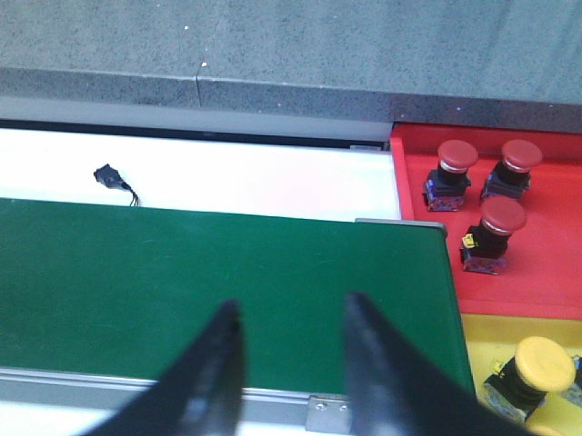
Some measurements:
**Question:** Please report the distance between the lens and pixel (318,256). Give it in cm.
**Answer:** Around 36.5 cm

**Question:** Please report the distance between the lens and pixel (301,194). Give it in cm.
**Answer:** Around 50.4 cm

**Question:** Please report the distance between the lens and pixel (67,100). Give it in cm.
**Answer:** Around 51.4 cm

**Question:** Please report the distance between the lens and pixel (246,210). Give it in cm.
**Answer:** Around 48.7 cm

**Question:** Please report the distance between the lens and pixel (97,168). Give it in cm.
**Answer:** Around 52.1 cm

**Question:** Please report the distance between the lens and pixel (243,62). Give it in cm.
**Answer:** Around 50.4 cm

